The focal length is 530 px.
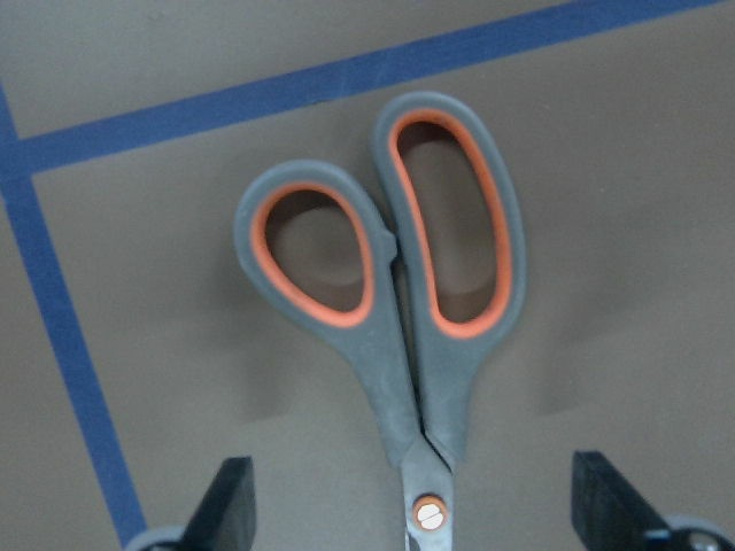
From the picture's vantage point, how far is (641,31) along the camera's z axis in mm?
150

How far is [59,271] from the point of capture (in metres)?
0.156

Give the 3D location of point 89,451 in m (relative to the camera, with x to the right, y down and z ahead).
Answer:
(-0.087, 0.054, 0.165)

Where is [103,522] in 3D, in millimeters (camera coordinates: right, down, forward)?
(-84, 78, 168)

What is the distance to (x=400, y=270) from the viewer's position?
0.154 m

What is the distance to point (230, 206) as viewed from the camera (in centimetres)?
15.5

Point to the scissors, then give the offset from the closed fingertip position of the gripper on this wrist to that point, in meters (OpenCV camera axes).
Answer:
(391, 299), offset (-0.006, -0.052, -0.011)

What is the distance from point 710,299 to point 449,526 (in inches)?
4.14

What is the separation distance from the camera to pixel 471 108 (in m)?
0.153

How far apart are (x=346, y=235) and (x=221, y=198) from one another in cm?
3.8

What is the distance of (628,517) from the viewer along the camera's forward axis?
0.374 feet

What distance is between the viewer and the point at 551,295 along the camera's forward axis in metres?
0.160

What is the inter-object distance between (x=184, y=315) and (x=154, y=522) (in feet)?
0.225

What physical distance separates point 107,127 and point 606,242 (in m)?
0.148

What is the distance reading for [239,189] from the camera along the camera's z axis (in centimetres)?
15.5
